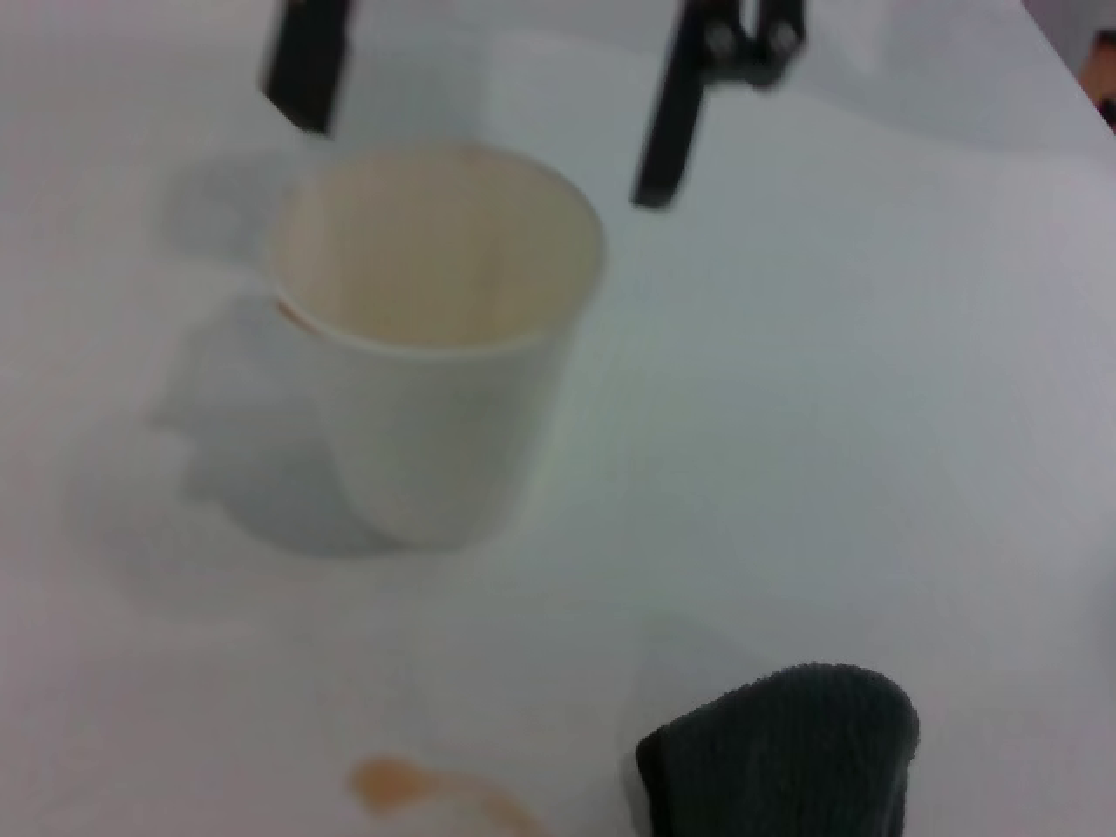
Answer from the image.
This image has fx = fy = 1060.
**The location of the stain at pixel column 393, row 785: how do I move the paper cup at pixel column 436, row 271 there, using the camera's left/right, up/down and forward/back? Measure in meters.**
left: 0.007m, down: 0.114m and back: 0.022m

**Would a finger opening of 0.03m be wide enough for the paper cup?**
no

